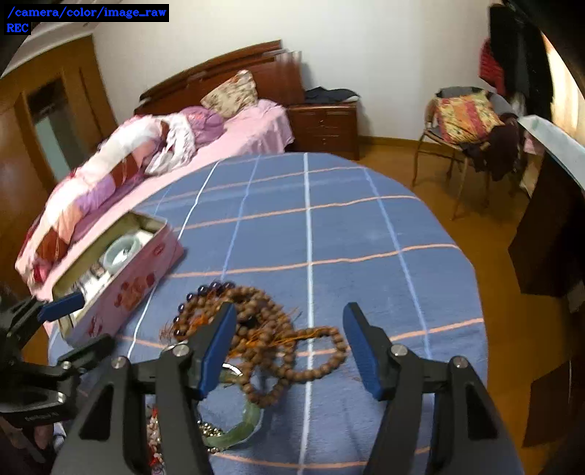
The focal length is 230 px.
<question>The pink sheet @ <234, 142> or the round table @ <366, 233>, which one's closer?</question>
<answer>The round table.</answer>
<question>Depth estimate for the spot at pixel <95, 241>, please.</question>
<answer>26.4 cm.</answer>
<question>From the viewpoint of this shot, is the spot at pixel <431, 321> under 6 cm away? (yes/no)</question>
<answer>No.</answer>
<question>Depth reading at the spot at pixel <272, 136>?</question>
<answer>130.3 cm.</answer>
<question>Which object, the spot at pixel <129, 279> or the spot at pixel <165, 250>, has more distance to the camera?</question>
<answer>The spot at pixel <165, 250>.</answer>
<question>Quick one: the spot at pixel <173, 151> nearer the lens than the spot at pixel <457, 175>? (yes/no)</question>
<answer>Yes.</answer>
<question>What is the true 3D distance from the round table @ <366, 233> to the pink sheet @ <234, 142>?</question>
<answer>107.1 cm.</answer>
